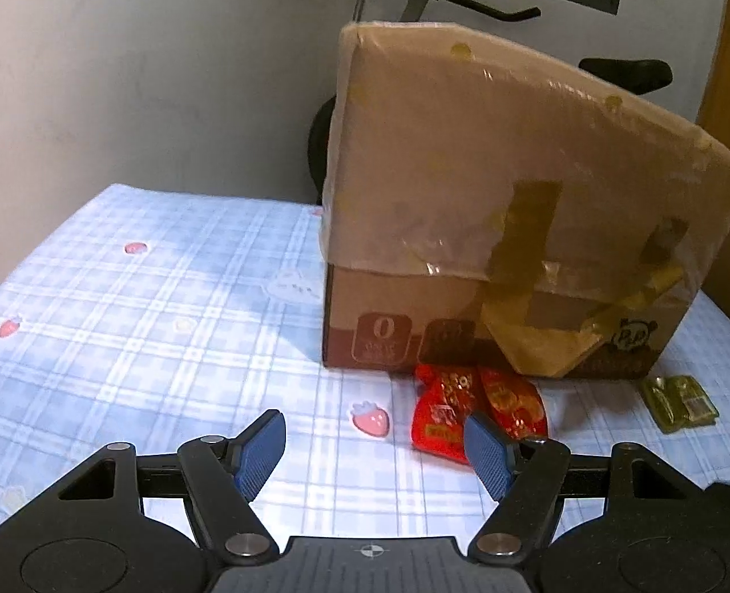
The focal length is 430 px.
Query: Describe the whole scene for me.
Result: A large taped cardboard box sits on a blue and white checked cloth with a strawberry print, against a plain grey wall. A shiny red packet and a small green packet lie at the foot of the box. Black gripper fingers with blue-grey pads reach in from the bottom edge, and part of a dark seat shows behind the box.
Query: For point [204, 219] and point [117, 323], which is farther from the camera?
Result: Point [204, 219].
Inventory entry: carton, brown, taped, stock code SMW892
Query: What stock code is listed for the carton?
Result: SMW892
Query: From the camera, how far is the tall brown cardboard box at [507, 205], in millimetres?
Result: 222 millimeters.
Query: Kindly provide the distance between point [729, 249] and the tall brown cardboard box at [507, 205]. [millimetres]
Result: 618 millimeters.
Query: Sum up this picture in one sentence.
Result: A black two-fingered gripper faces a big brown box and two small packets on a checked, strawberry-print cloth.
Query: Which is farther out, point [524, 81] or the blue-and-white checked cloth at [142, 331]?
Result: The blue-and-white checked cloth at [142, 331].
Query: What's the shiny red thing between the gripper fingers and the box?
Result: A red packet
